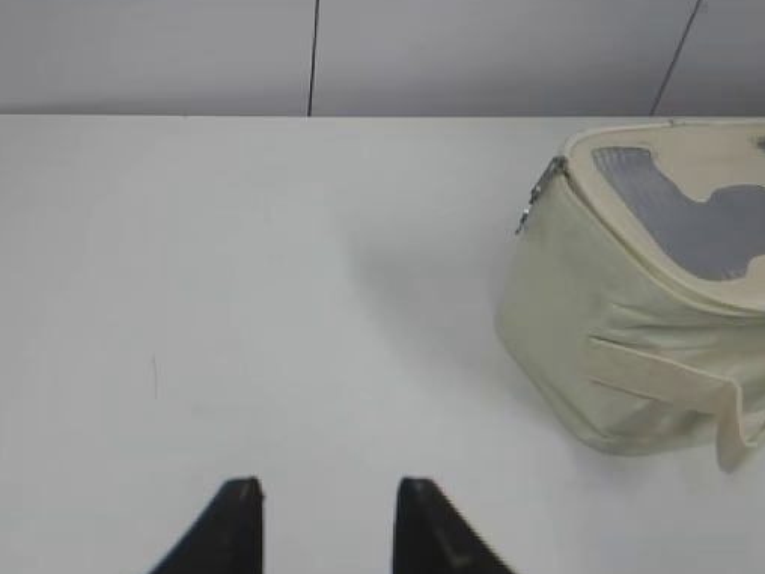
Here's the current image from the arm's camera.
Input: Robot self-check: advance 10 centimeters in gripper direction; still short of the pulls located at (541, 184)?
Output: Yes.
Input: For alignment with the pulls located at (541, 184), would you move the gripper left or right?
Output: right
